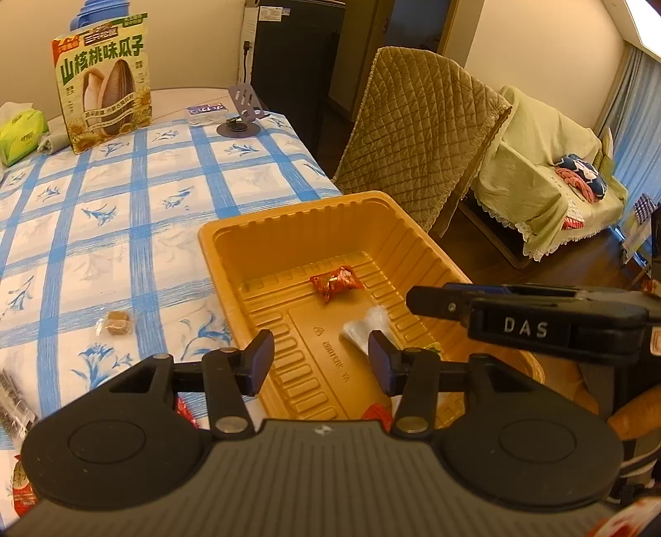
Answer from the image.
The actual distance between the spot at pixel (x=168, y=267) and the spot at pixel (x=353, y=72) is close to 281.0 centimeters.
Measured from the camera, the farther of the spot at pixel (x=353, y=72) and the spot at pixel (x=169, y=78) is the spot at pixel (x=353, y=72).
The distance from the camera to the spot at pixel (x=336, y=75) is 263.7 centimeters.
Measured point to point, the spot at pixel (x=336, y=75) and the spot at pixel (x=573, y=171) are 235.3 centimeters apart.
